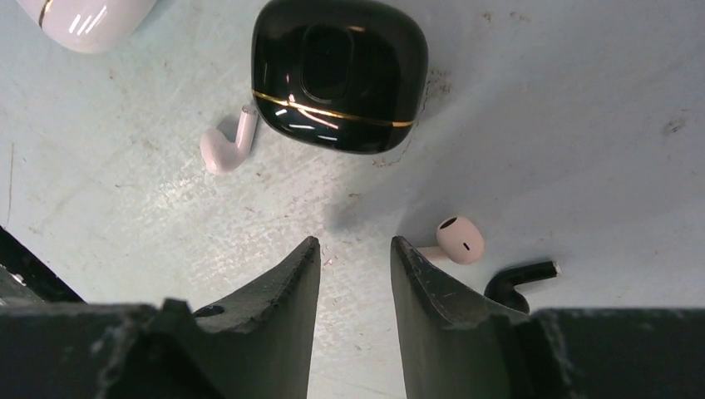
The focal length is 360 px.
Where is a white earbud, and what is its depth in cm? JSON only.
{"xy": [226, 147], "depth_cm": 13.9}
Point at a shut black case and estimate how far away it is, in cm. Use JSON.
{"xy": [340, 72], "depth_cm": 9.9}
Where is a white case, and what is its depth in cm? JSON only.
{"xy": [84, 21], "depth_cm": 11.3}
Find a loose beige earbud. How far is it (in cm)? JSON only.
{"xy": [460, 241], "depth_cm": 14.1}
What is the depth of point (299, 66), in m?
0.101
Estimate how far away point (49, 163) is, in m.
0.182
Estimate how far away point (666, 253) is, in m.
0.123
